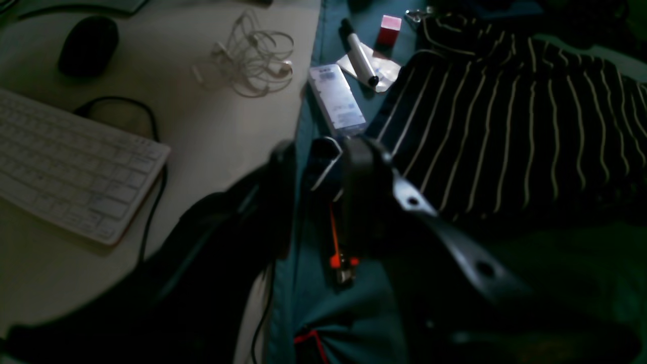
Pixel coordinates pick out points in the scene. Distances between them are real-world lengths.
How far is the spot at pixel (296, 128) to the spot at pixel (243, 155)?

approximately 78 millimetres

How far is the spot at pixel (316, 267) to the spot at pixel (552, 269)?

approximately 268 millimetres

How far is the spot at pixel (71, 166) to the spot at pixel (617, 257)?

approximately 643 millimetres

Say the depth of the spot at pixel (316, 267).

approximately 294 millimetres

From the camera, how far is the spot at pixel (296, 128)?

approximately 370 millimetres

If I'm looking through this camera, how far away is the spot at pixel (552, 269)?

approximately 307 millimetres

What distance separates the spot at pixel (617, 257) from the camera?

approximately 315 millimetres

